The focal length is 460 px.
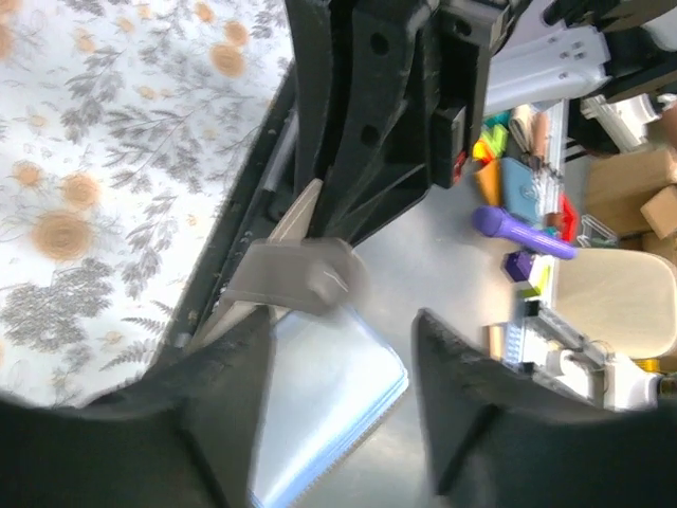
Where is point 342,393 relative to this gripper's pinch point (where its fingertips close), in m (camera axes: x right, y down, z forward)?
(0.001, 0.047, 0.071)

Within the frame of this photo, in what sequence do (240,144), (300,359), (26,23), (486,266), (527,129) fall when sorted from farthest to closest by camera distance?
(527,129), (486,266), (240,144), (26,23), (300,359)

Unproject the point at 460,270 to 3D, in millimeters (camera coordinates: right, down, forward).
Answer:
(184, 25, 679)

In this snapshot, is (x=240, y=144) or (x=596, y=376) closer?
(x=240, y=144)

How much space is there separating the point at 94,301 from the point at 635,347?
4.698ft

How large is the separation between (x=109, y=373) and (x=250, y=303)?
0.914 ft

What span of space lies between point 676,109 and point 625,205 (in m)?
1.837

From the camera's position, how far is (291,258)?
0.150m

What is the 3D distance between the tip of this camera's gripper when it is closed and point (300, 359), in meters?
0.086

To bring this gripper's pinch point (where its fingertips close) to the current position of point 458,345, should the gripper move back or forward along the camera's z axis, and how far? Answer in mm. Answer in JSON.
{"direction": "back", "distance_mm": 42}

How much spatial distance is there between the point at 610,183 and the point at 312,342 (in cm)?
328.0

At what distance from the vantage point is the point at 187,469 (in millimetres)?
69

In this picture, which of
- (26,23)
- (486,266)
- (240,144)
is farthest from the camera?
(486,266)

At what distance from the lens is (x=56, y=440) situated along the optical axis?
4.3 cm

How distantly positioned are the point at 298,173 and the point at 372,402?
115 millimetres

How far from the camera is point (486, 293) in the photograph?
70.8 cm

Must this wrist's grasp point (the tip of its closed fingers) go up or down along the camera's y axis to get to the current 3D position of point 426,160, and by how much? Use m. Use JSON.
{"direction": "up", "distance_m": 0.061}

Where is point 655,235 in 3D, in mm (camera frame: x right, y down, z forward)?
(2095, -123, 2940)

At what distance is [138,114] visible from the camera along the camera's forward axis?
0.432 meters

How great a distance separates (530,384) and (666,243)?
3.590 meters

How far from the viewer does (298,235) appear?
0.188 metres

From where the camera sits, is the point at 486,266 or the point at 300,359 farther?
the point at 486,266

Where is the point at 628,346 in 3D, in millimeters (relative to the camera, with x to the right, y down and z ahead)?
(857, 273, 1311)

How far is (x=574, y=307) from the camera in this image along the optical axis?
1.468 metres

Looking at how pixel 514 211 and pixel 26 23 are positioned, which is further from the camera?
pixel 514 211

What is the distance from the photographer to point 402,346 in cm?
57.8

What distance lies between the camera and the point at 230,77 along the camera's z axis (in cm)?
50.3
